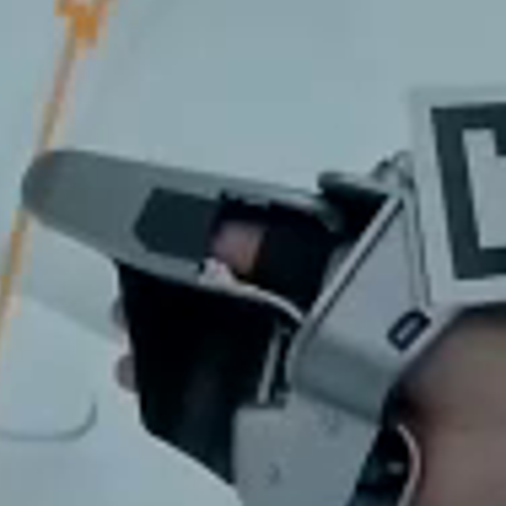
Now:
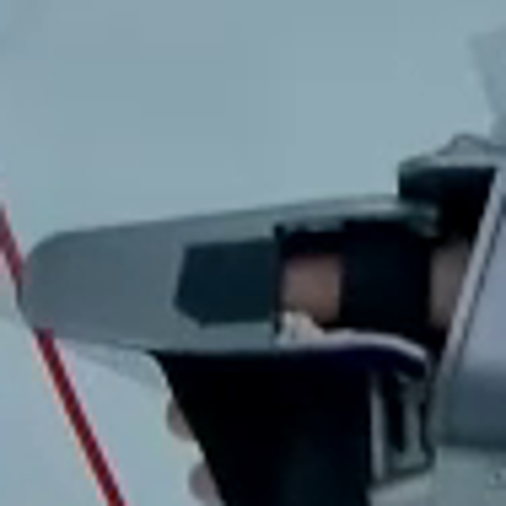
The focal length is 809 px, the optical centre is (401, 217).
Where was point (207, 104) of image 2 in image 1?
[311, 127]
